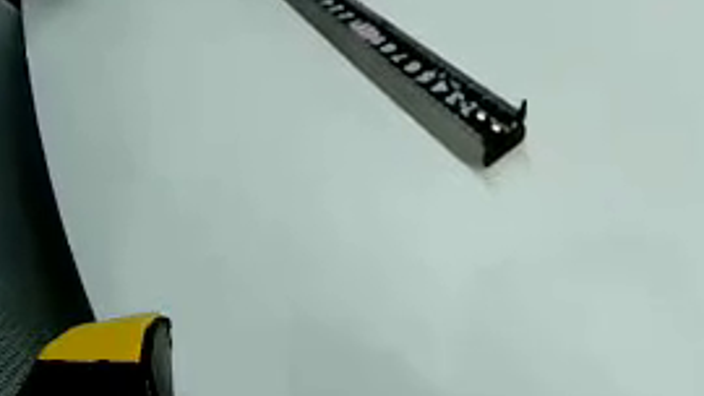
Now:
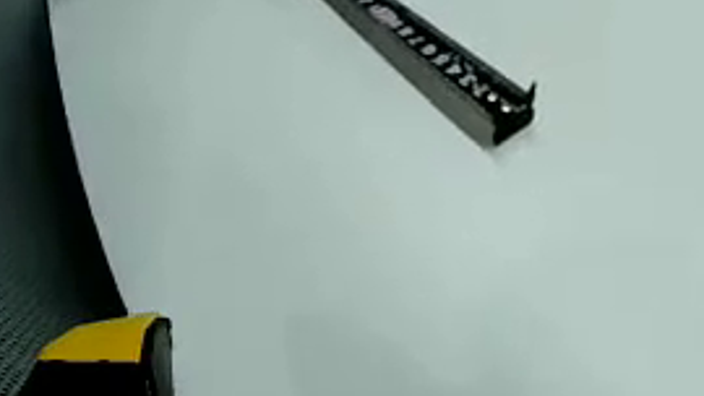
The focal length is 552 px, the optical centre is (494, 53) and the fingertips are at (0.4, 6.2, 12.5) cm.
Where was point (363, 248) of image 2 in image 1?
[351, 275]
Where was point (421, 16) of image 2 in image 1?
[403, 32]
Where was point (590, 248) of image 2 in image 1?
[588, 269]
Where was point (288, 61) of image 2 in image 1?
[267, 81]
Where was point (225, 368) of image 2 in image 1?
[213, 395]
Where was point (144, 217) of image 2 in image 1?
[123, 245]
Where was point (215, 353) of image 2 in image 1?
[201, 379]
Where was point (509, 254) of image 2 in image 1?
[504, 277]
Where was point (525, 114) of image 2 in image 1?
[516, 132]
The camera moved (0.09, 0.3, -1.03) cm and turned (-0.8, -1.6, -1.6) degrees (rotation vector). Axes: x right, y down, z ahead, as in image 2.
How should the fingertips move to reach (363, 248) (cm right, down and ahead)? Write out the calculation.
In image 1: (351, 275)
Lens distortion: too large to triangulate
Estimated depth ≈ 19.5 cm
Right of the camera ≈ -4.9 cm
Down from the camera ≈ 7.3 cm
Offset = (right, down, depth) - fingertips = (-4.9, 7.3, 19.5) - (0.4, 6.2, 12.5) = (-5.3, 1.1, 7.0) cm
Would closing now pinch that exact spot? no
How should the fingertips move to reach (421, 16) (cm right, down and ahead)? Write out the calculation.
In image 1: (403, 32)
Lens distortion: small
With the camera's turn undone = (403, 32) rotated by (0.8, 1.6, 1.6) degrees = (419, 22)
Disparity in y = 22 - 16 = 6 px, too small to triangulate
Estimated depth ≈ 28.4 cm
Right of the camera = (x - centre x) * depth / focal length = (421 - 494) * 28.4 / 552 = -3.8 cm
Down from the camera = (y - centre y) * depth / focal length = (16 - 53) * 28.4 / 552 = -1.9 cm
Offset = (right, down, depth) - fingertips = (-3.8, -1.9, 28.4) - (0.4, 6.2, 12.5) = (-4.2, -8.1, 15.9) cm
Would closing now pinch that exact spot? no
